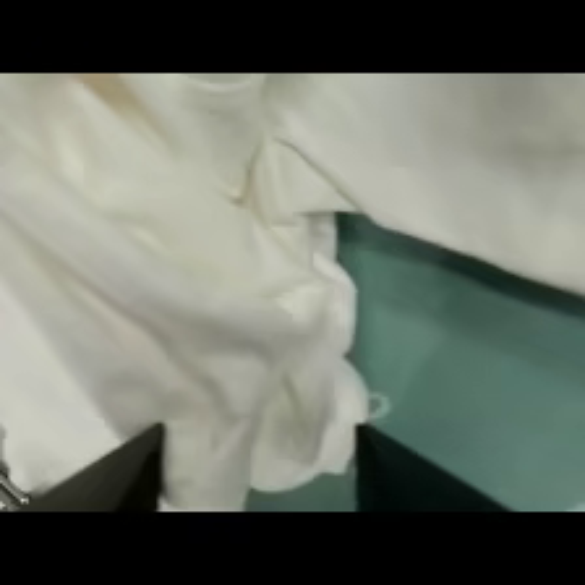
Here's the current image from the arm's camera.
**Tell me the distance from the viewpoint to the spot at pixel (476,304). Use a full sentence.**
Seen from the camera, the spot at pixel (476,304) lies at a depth of 166mm.

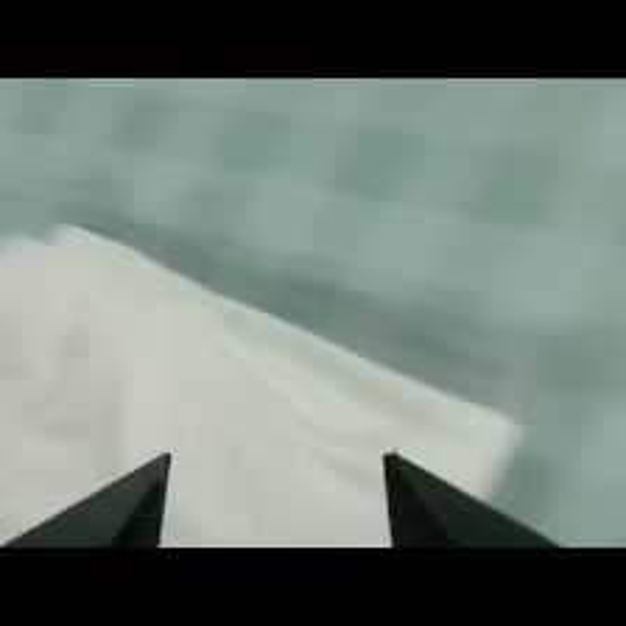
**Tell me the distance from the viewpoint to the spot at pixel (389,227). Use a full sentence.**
Seen from the camera, the spot at pixel (389,227) lies at a depth of 350mm.

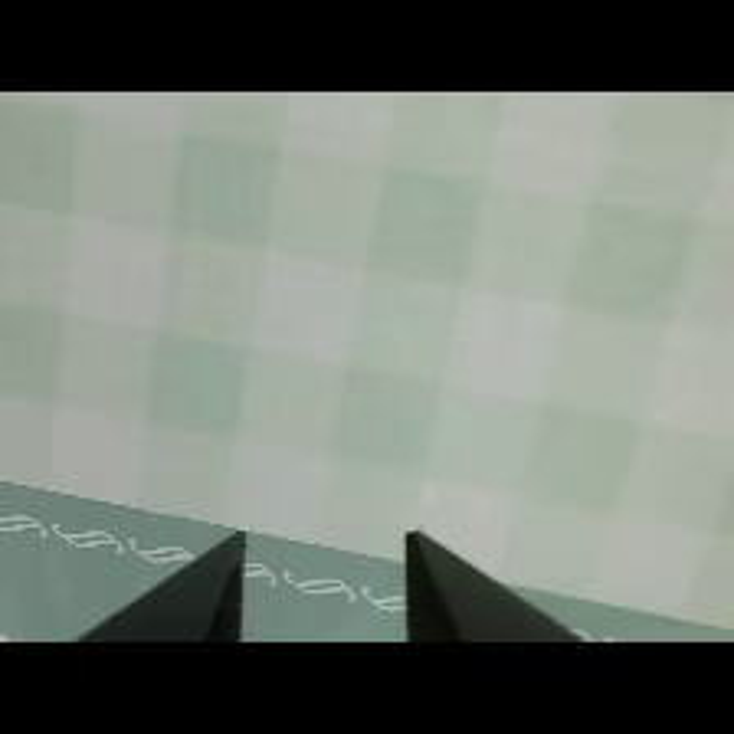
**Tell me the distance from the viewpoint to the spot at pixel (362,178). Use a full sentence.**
Seen from the camera, the spot at pixel (362,178) lies at a depth of 288mm.

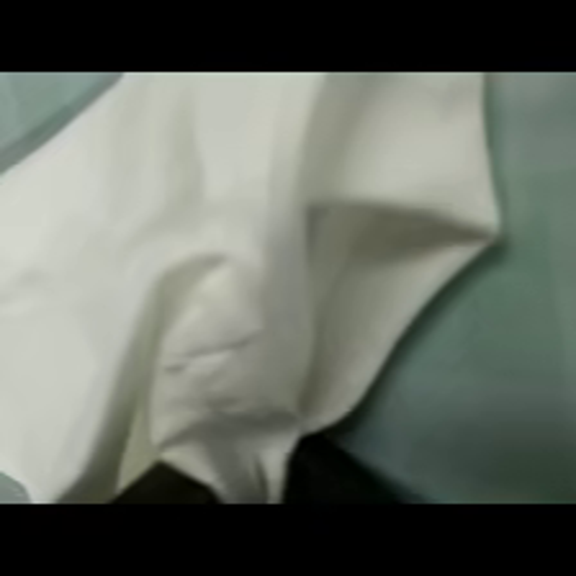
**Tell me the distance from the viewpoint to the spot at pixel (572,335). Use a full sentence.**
Seen from the camera, the spot at pixel (572,335) lies at a depth of 105mm.

